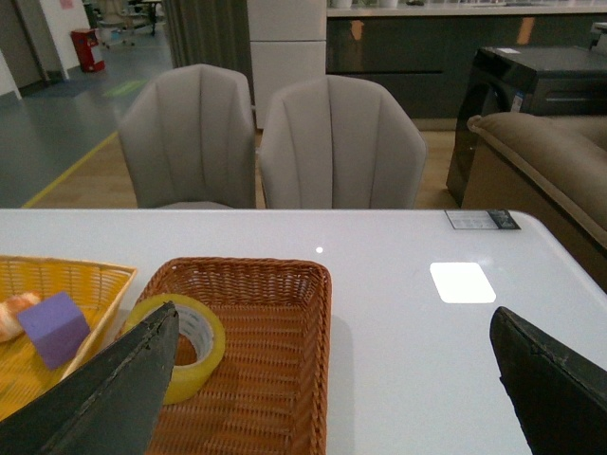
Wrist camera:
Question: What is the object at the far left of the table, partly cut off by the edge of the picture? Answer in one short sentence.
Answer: It is a yellow container with a few items inside.

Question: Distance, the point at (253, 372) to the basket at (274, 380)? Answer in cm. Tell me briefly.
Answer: Close to 2.9 centimeters.

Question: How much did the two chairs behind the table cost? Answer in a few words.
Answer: Can't tell from the photo.

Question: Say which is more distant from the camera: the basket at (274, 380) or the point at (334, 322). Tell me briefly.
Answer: The point at (334, 322) is the more distant one.

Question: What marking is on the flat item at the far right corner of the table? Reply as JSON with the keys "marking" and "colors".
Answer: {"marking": "checkerboard-like grid", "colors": ["black", "white"]}

